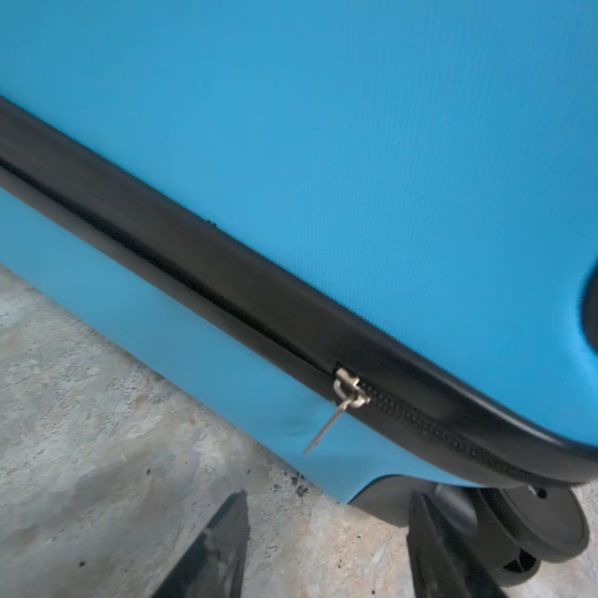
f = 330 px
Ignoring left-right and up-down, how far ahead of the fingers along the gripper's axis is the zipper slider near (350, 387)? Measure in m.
0.007 meters
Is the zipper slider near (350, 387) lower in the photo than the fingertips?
no
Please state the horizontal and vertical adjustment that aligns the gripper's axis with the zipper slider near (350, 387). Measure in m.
right 0.006 meters and up 0.034 meters
